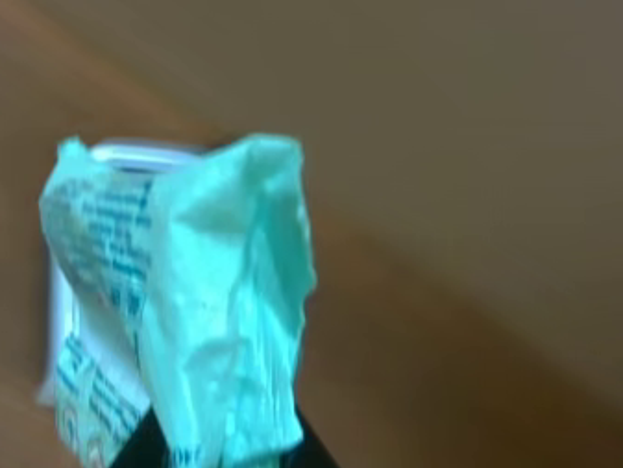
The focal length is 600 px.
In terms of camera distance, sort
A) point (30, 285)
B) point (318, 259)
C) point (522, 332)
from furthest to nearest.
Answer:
point (522, 332), point (318, 259), point (30, 285)

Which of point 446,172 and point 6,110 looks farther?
point 446,172

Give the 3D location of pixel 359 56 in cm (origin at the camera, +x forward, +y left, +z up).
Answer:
(37.3, -2.9, 11.0)

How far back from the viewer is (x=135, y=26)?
0.401 meters

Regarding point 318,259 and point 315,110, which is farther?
point 318,259

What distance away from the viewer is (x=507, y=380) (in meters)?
0.553

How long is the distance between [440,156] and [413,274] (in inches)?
5.56

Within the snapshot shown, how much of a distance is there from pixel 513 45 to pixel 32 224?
0.296 m

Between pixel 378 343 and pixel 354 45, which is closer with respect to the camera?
pixel 354 45

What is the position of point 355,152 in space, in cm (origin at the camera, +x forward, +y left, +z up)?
(44.0, -3.0, 5.9)

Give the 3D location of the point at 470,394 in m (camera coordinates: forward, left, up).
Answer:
(0.517, -0.127, -0.131)

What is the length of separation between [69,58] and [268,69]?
0.148m

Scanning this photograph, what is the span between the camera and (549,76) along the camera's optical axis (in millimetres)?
350

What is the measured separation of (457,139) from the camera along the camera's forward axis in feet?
1.327

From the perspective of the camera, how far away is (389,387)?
18.42 inches

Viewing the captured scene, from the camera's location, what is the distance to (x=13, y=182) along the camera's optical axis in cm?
35.1

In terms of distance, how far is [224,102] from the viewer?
0.437 m

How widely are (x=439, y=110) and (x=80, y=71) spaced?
251 mm

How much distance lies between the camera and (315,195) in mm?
489

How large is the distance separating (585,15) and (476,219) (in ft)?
0.569

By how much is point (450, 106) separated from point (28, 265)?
0.275 m

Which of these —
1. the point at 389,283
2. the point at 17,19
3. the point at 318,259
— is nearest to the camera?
the point at 17,19

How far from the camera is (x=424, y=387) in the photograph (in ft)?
1.608
